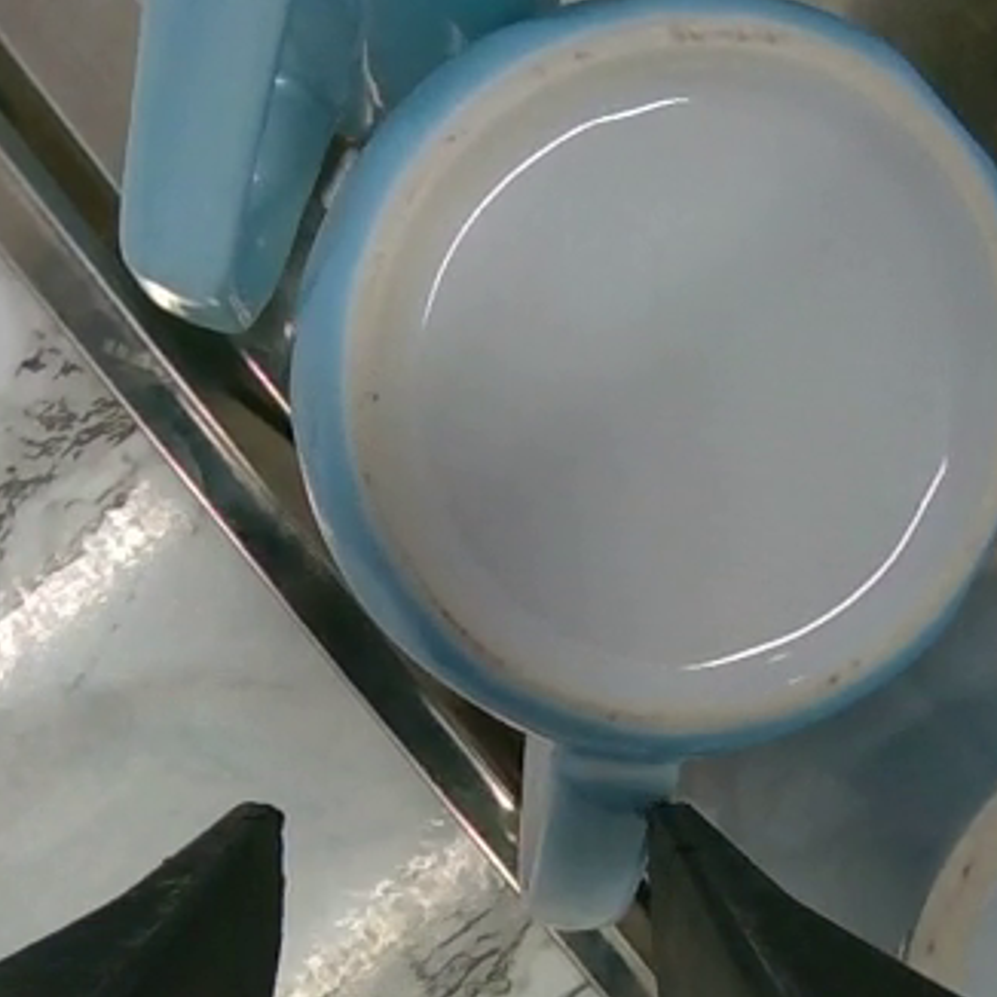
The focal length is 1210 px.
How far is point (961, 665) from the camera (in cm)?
15.9
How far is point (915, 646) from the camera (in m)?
0.132
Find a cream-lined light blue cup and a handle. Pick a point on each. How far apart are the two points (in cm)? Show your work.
Cream-lined light blue cup: at (671, 322), depth ≈ 12.0 cm
Handle: at (237, 108), depth ≈ 13.3 cm
Difference across the image ≈ 5.4 cm
Depth difference = 13.3 - 12.0 = 1.3 cm
Distance = sqrt(difference across the image^2 + depth difference^2) = sqrt(5.4^2 + 1.3^2) = 5.6 cm
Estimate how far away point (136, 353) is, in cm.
20.1
